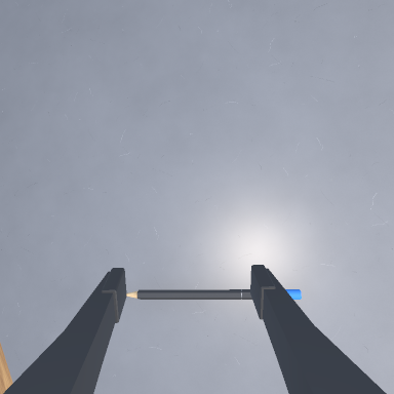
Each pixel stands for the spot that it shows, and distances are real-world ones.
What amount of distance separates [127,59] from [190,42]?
64 mm

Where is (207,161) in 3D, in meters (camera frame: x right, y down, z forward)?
(0.010, -0.031, 0.286)

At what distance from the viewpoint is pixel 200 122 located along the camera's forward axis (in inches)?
11.49

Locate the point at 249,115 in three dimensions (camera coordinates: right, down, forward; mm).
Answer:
(46, -71, 283)

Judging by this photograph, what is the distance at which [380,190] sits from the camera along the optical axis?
25.2 centimetres

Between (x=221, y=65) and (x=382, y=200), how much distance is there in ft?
0.582

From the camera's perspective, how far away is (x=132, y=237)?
0.292m

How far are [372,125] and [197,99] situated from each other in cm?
14.7

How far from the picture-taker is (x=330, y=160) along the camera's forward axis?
0.861 ft

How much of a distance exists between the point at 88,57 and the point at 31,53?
0.073 meters

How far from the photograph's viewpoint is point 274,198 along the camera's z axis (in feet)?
0.881

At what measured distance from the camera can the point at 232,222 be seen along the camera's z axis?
0.898 ft

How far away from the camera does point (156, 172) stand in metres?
0.295

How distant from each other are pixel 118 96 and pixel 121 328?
8.56 inches

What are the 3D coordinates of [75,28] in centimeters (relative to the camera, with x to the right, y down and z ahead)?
(-12.9, -17.8, 33.8)

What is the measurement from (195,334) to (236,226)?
0.097m

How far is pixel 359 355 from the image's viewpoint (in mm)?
240

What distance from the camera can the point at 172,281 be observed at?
27.8 cm
